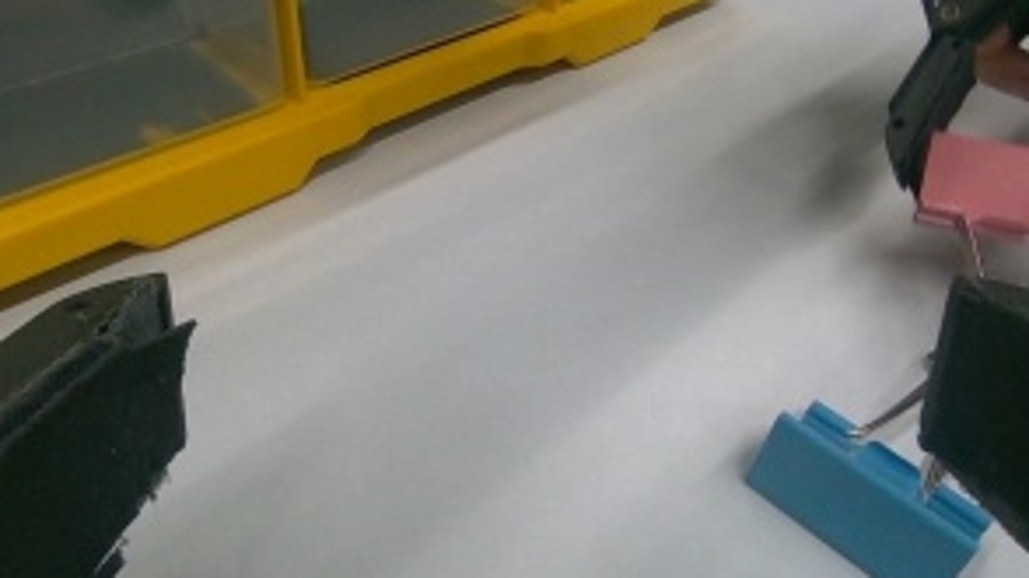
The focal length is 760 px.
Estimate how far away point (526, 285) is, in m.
0.22
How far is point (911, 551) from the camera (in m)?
0.15
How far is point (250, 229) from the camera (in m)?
0.23
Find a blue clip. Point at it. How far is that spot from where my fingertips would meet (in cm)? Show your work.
Where the fingertips would meet: pixel (548, 303), depth ≈ 11.4 cm
Blue clip: pixel (834, 481), depth ≈ 15.5 cm
Forward = object depth − fingertip depth = 15.5 − 11.4 = 4.1 cm
Right of the fingertips ≈ 6.2 cm
Down from the fingertips ≈ 3.9 cm
Distance = √(forward² + right² + down²) = √(4.1² + 6.2² + 3.9²) = 8.4 cm
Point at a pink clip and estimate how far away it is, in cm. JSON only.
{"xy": [1016, 190], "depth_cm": 20.2}
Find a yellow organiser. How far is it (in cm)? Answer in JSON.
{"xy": [82, 26], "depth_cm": 18.9}
